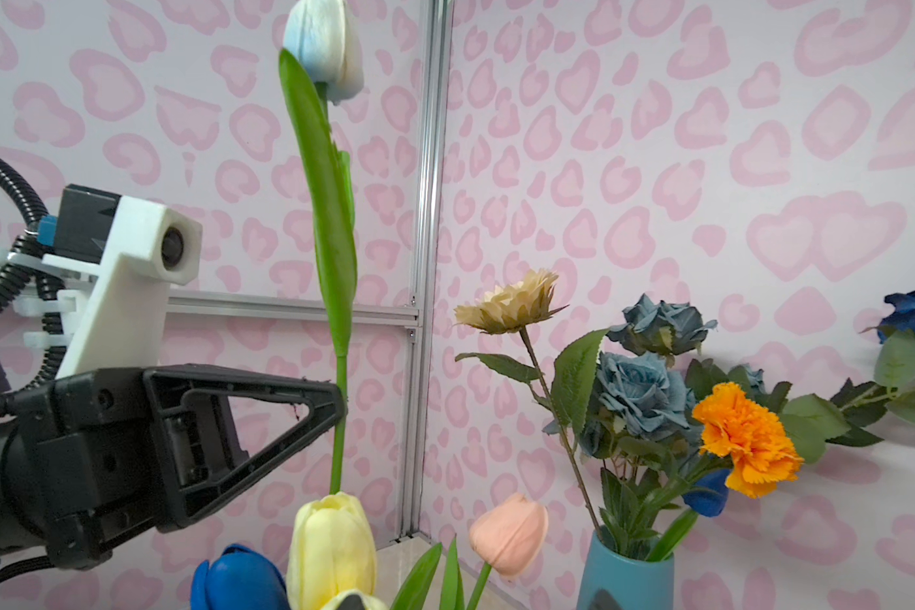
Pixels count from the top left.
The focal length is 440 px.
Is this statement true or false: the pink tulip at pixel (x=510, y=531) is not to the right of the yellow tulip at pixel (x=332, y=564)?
false
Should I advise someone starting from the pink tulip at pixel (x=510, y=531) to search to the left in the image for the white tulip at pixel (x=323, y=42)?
yes
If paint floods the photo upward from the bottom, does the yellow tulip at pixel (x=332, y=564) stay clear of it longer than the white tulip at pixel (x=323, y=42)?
no
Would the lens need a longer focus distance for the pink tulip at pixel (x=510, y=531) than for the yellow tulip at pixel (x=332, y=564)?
yes
